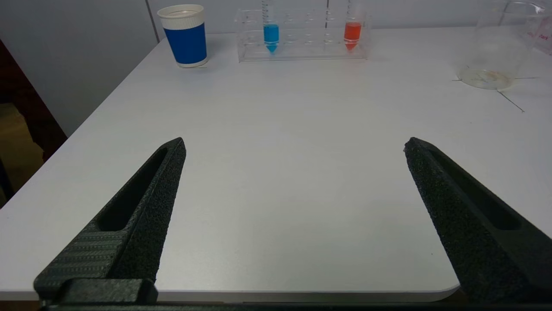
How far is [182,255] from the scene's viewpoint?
23.2 cm

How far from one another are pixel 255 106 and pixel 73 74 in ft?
2.243

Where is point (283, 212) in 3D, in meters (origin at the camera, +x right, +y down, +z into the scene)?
(0.010, 0.055, 0.260)

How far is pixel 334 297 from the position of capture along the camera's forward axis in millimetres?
206

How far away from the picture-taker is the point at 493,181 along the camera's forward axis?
27.7 cm

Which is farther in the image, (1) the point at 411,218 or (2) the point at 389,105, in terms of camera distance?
(2) the point at 389,105

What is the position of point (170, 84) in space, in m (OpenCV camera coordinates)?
(-0.174, -0.116, 0.472)

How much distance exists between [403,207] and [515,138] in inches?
7.64

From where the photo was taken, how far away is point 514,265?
0.064 m

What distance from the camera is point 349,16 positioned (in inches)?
25.16

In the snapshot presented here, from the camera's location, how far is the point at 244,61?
537mm

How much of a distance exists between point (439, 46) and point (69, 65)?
0.930 meters

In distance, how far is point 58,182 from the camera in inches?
11.87

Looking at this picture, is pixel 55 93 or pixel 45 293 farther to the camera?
pixel 55 93

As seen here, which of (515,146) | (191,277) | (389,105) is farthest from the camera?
(389,105)

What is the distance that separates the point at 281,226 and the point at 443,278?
0.130 meters

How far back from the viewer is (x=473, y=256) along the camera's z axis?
0.077 m

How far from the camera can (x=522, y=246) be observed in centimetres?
6.7

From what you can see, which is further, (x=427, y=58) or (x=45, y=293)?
(x=427, y=58)

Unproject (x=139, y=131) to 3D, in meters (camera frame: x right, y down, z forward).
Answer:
(-0.178, -0.029, 0.369)

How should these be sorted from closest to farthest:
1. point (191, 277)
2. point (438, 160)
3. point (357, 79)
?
1. point (438, 160)
2. point (191, 277)
3. point (357, 79)

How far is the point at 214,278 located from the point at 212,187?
97mm

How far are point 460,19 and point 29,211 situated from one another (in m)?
0.858
